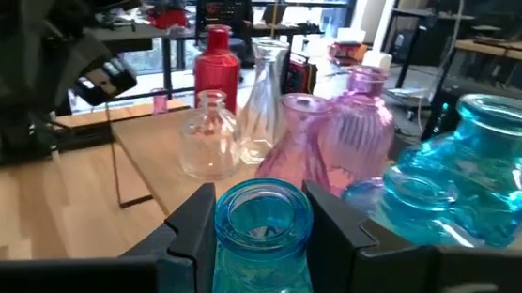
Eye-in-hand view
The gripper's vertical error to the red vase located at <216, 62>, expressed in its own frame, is 1.8 centimetres up.
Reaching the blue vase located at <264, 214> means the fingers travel 0.1 centimetres right, 0.1 centimetres down and 1.0 centimetres back.
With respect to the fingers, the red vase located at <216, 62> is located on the left.
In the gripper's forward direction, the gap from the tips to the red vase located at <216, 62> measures 29.6 centimetres.
